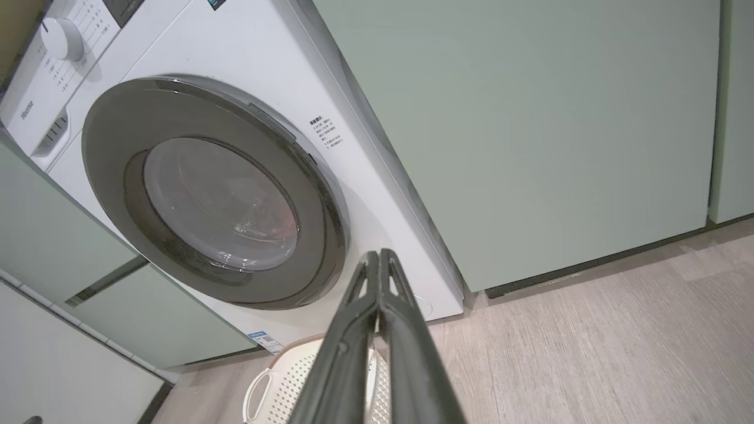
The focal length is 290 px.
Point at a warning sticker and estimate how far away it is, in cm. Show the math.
Pixel: (323, 125)
Edge pixels: (317, 117), (335, 145)
Span in the image = sqrt((335 - 317)**2 + (145 - 117)**2) = 33 px
True span ~ 4.7 cm
Distance from the camera = focal length * true span / span in the image = 290 * 4.7 / 33 = 41.3 cm
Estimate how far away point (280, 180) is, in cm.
45.9
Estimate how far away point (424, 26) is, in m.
0.338
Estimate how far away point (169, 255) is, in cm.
59.6
